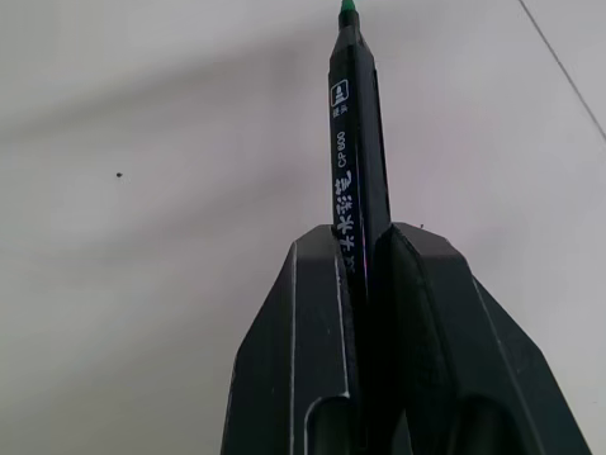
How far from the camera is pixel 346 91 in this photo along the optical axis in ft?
0.347

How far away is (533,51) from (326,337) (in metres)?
0.215

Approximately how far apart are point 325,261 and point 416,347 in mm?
17

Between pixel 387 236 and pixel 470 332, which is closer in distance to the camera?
pixel 470 332

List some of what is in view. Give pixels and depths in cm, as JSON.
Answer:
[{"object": "marker", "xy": [355, 153], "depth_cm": 9.8}]

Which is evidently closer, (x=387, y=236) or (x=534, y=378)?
(x=534, y=378)

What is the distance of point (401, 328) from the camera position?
0.253ft

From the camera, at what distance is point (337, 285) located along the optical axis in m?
0.070

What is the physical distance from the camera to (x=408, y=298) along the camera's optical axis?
0.242 ft

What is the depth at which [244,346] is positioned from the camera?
0.065m

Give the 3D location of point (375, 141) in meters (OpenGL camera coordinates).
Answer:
(0.015, 0.018, -0.103)

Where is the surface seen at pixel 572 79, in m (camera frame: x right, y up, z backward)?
(0.123, 0.068, -0.228)

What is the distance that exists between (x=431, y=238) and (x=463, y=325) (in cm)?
2.0

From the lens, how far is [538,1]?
235mm

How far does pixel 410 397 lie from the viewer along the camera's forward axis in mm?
73

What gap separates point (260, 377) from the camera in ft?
0.200

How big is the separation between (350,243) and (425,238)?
0.015 metres
